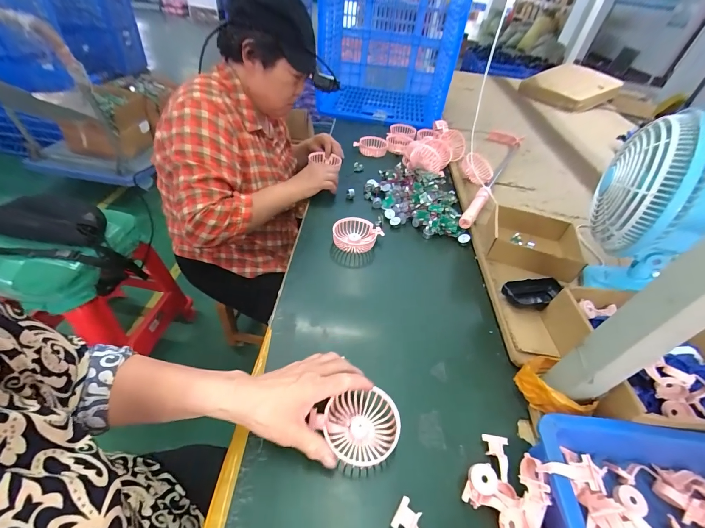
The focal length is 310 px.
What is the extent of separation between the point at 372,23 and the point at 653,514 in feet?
5.67

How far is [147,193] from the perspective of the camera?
5.401ft

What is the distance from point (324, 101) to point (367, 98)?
225 mm

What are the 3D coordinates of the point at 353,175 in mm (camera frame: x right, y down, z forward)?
(3, -242, 853)

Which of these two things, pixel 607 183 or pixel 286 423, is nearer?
pixel 286 423

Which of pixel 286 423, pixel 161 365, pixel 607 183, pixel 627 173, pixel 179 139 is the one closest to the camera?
pixel 286 423

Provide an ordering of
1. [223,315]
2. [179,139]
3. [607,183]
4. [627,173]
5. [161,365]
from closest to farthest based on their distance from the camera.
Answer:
[161,365] < [627,173] < [607,183] < [179,139] < [223,315]

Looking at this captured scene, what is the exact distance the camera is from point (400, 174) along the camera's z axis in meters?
0.81

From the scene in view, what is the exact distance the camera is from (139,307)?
1.30m

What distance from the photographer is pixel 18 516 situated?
179mm

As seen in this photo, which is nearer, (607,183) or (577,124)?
(607,183)

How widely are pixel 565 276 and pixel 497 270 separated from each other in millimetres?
128

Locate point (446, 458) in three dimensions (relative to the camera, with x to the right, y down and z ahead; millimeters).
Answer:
(112, 232, 371)

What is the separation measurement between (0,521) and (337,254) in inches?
20.14

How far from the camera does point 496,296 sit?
1.786 feet

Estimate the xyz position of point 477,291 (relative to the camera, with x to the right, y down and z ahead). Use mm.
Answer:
(233, 52, 582)

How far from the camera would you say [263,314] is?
0.84m

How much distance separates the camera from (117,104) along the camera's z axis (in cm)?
162.5

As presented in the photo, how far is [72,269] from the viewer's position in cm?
79.0

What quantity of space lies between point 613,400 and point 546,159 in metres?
0.83

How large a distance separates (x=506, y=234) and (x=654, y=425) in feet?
1.29

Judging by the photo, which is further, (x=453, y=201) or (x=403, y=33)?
(x=403, y=33)

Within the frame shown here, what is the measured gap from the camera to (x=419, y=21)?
119.0 cm
